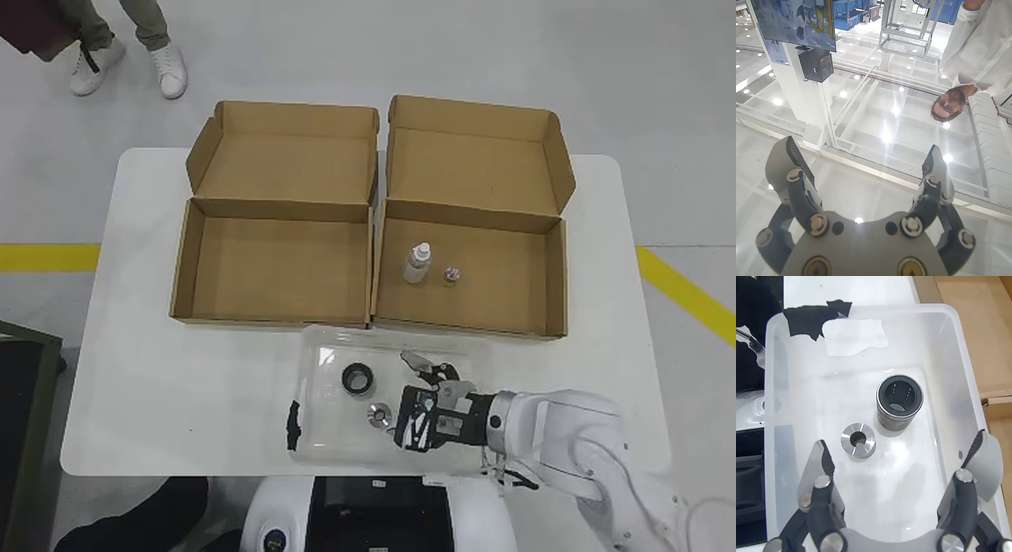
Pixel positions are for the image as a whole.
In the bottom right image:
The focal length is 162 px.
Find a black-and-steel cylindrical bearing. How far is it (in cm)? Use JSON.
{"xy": [898, 402], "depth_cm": 21.8}
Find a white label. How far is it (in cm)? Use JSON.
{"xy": [854, 336], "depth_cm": 18.7}
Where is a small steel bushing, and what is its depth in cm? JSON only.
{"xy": [857, 439], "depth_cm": 19.3}
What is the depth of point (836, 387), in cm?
24.5
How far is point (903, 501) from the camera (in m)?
0.223
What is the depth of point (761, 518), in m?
0.511
